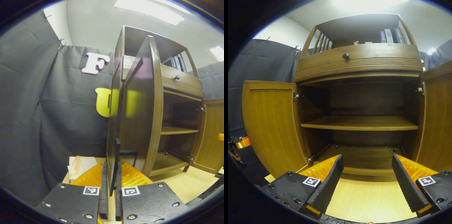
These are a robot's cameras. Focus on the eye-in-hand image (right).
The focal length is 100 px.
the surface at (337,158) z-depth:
13.7 centimeters
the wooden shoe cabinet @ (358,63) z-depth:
32.8 centimeters
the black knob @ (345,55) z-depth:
32.7 centimeters
